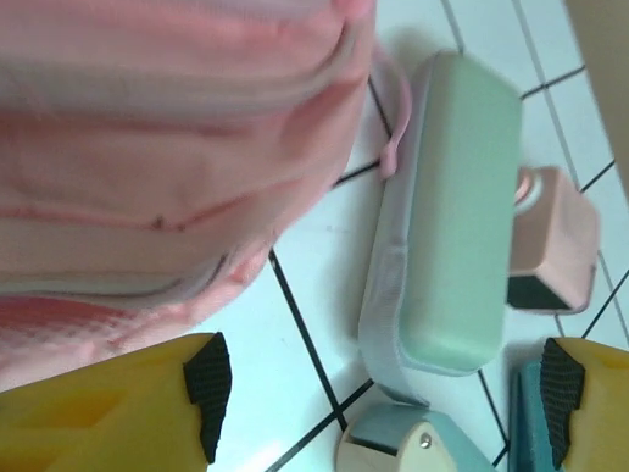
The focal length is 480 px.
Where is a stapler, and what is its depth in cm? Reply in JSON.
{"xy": [411, 444], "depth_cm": 20.6}
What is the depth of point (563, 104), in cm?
43.9
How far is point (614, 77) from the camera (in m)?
0.534
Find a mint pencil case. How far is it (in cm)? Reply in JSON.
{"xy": [454, 218], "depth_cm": 24.1}
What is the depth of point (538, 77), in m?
0.416
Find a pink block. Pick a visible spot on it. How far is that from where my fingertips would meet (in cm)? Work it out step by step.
Where the fingertips would meet: pixel (385, 360), depth ≈ 9.4 cm
Pink block: pixel (557, 243), depth ≈ 28.6 cm
Forward = object depth - fingertip depth = 28.6 - 9.4 = 19.2 cm
Right of the fingertips ≈ 10.5 cm
Down from the fingertips ≈ 0.1 cm
Straight-line distance = √(forward² + right² + down²) = √(19.2² + 10.5² + 0.1²) = 21.9 cm
